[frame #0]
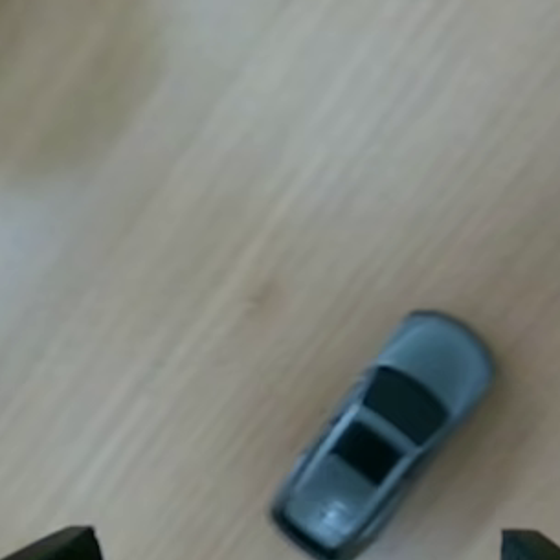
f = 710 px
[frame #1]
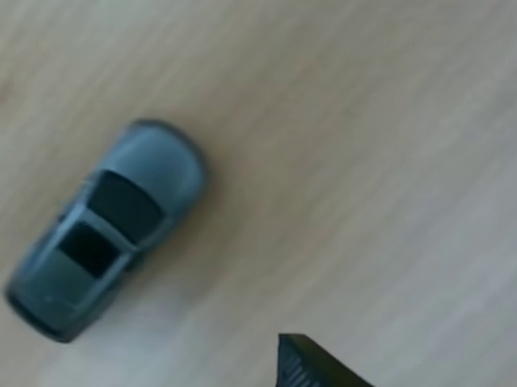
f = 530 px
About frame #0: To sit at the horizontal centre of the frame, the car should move left.
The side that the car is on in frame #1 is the left.
